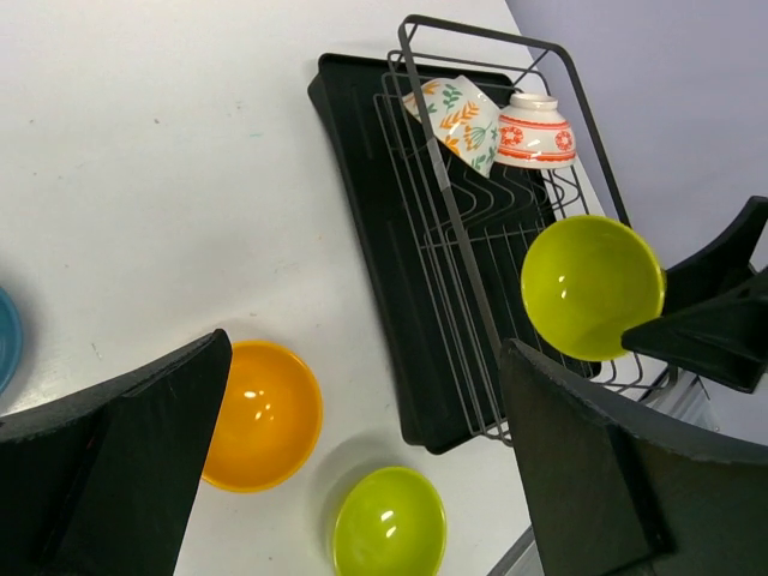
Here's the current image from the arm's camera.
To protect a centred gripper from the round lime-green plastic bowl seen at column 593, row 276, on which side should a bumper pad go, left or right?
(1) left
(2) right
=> 2
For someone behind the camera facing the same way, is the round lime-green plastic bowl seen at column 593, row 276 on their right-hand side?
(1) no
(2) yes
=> 2
